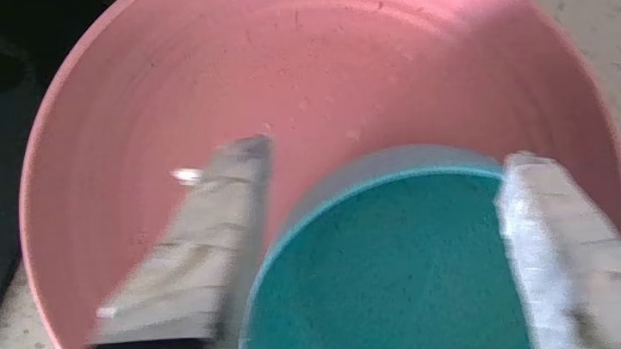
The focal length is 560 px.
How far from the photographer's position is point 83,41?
0.179 metres

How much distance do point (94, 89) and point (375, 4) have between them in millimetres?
96

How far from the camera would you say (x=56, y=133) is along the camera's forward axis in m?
0.187

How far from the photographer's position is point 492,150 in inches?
7.80

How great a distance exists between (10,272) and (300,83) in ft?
0.434

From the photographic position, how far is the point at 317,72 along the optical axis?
19.4 centimetres

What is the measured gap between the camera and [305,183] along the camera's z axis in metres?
0.203

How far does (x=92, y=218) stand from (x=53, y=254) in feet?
0.056

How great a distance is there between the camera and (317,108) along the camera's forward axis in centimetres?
19.7

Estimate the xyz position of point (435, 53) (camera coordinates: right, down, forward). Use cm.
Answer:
(4.3, -4.1, 19.1)

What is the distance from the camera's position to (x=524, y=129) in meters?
0.195

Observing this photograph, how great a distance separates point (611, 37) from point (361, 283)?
0.407ft

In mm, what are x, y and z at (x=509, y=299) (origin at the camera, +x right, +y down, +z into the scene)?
(75, 47, 208)

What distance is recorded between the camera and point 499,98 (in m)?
0.193

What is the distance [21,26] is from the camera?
19.3 centimetres

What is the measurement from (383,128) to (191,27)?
0.073 metres

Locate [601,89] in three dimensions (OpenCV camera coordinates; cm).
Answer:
(10.4, -3.0, 19.6)

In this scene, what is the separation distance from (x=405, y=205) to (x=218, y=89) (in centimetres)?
7.8
